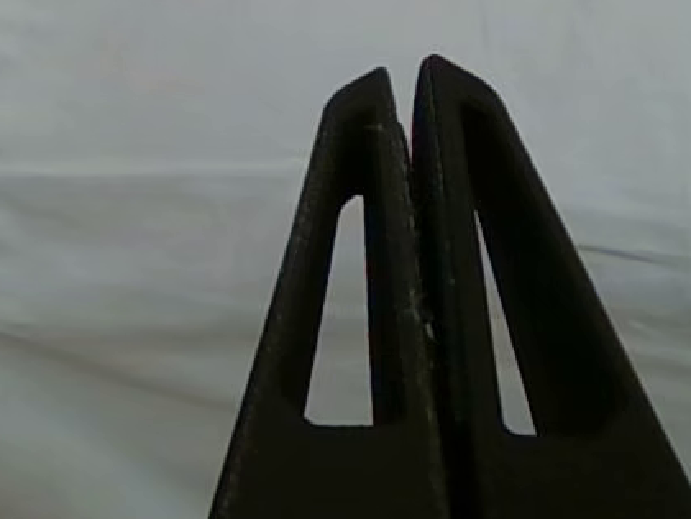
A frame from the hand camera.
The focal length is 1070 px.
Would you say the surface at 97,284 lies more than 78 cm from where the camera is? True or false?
false
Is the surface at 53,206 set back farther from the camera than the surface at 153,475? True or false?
false
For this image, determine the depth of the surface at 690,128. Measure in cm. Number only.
33.4
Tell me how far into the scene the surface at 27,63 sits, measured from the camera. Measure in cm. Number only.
34.2
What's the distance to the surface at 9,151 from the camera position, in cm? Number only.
33.5
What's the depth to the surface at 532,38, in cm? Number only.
34.8
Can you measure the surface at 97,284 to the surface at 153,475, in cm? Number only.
8.5
